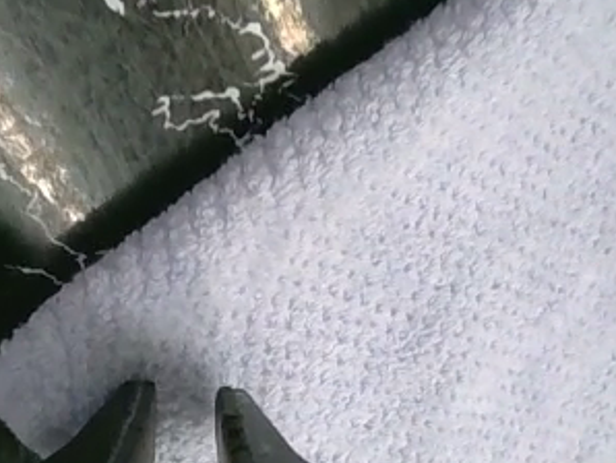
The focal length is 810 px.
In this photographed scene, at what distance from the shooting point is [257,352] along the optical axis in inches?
6.08

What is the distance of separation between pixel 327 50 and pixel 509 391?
0.11 m

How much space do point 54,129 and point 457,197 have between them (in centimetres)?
8.7

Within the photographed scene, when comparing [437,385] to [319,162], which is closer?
[319,162]

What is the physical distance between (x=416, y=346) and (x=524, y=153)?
47mm

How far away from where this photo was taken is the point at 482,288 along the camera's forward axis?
0.616ft

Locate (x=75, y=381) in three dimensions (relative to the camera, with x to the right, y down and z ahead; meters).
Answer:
(-0.040, 0.026, 0.133)

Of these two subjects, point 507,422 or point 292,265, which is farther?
point 507,422

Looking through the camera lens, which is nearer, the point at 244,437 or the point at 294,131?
the point at 244,437

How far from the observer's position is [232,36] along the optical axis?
0.448 feet

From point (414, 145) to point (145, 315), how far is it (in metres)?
0.06

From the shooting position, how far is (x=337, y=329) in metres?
0.16

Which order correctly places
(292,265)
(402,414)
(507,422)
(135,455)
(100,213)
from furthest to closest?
(507,422)
(402,414)
(292,265)
(100,213)
(135,455)

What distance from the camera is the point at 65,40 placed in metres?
0.12

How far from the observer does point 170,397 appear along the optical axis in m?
0.15

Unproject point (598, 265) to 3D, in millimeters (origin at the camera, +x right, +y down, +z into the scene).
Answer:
(72, 9, 214)

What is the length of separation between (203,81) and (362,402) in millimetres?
80

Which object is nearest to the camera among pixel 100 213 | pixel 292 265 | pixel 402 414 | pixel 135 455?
pixel 135 455

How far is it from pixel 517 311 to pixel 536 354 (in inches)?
0.73

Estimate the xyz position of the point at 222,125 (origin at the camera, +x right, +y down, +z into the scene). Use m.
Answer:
(-0.015, -0.018, 0.140)

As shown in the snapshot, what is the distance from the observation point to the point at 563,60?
18.0 cm

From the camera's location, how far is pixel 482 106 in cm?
16.9

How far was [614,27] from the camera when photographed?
187 mm
